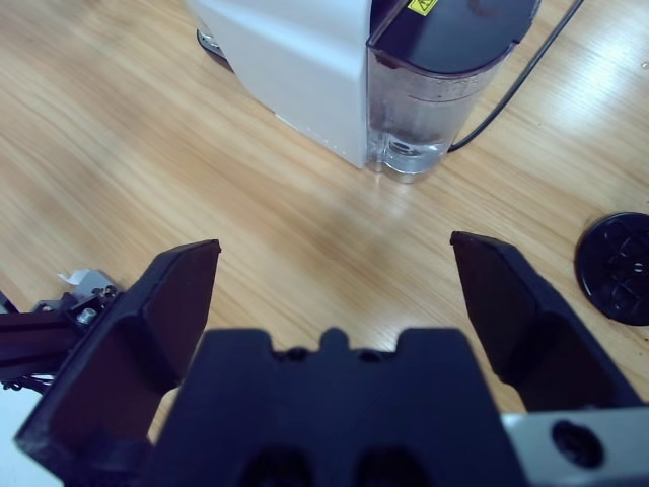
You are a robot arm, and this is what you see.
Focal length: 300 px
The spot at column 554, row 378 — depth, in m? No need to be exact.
Approximately 0.08 m.
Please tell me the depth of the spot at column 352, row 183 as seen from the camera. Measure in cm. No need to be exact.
Depth: 34 cm.
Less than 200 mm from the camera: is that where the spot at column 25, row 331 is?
no
